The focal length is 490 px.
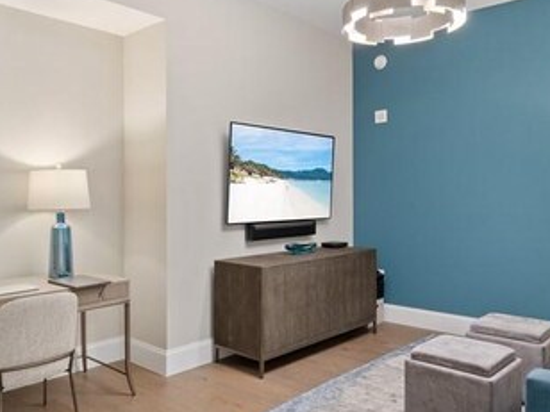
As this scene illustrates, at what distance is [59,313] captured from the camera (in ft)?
7.95

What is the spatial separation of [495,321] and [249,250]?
6.17ft

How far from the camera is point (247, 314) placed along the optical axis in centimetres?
349

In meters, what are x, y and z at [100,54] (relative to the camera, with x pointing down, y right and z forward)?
(-1.13, -1.31, 3.59)

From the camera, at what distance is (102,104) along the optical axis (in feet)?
11.8

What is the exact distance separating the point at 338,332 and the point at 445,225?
4.79ft

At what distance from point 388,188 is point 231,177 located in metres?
1.87

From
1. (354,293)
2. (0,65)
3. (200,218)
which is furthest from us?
(354,293)

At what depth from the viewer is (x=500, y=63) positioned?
4273mm

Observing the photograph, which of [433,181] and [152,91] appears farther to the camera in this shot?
[433,181]

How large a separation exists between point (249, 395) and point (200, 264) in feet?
3.34

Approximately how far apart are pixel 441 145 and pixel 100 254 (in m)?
3.16

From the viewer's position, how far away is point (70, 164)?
3406 mm

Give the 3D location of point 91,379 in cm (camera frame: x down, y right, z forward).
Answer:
(121, -128, 332)

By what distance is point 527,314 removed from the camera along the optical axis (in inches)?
163

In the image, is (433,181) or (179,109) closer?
(179,109)

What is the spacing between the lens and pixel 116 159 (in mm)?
3684

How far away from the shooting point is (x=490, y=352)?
102 inches

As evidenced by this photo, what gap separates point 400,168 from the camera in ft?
15.9

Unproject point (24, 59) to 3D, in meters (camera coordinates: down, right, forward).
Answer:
(-0.97, -1.66, 3.15)

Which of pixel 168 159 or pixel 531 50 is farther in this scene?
pixel 531 50

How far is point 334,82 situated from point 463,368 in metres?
3.24

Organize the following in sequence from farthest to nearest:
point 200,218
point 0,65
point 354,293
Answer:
point 354,293, point 200,218, point 0,65
